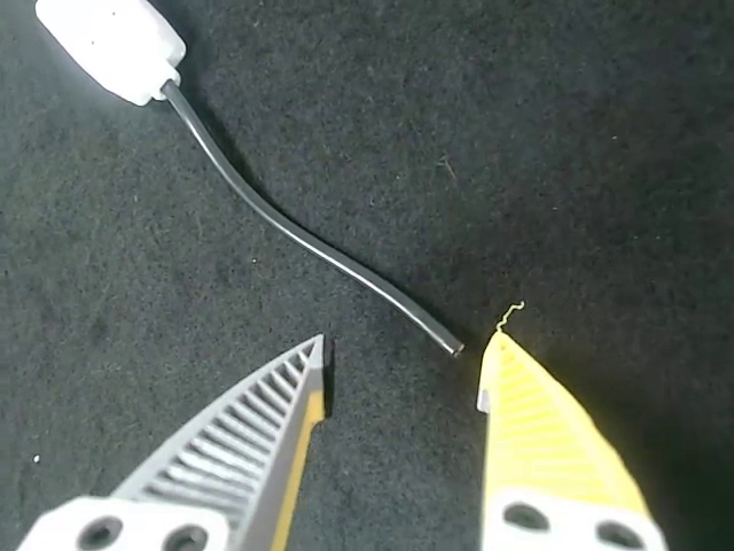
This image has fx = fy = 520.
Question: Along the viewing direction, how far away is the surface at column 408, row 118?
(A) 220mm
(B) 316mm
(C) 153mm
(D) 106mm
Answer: (C)

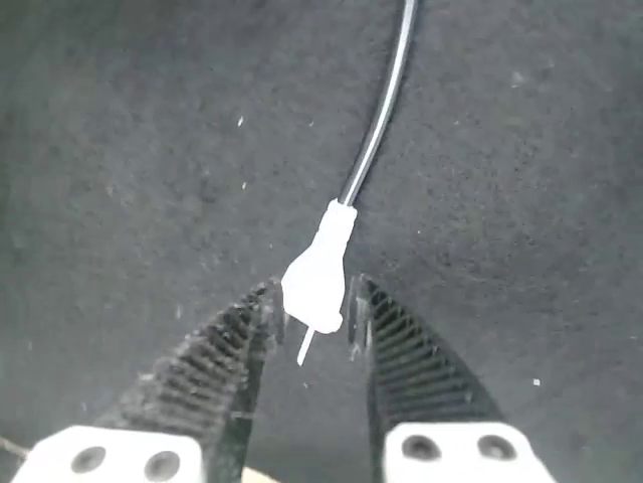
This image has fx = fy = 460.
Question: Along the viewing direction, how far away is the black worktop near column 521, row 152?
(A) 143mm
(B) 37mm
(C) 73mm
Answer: (A)

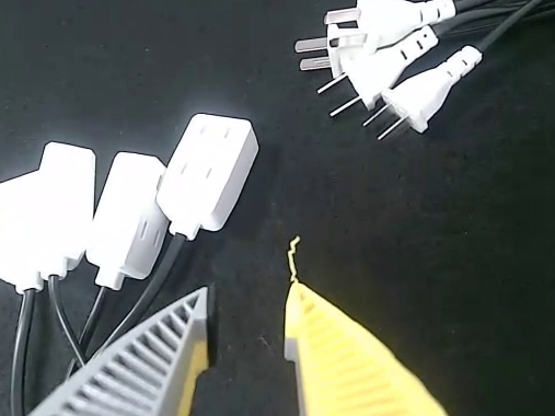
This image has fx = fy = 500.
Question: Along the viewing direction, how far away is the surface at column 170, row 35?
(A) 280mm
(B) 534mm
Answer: (A)

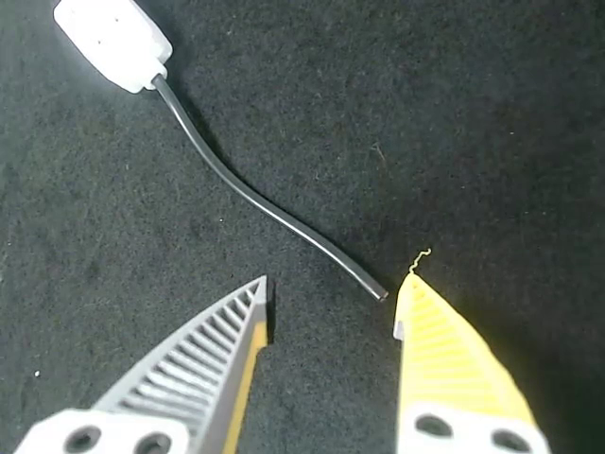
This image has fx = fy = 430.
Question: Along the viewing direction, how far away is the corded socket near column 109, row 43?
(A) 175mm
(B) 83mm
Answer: (A)

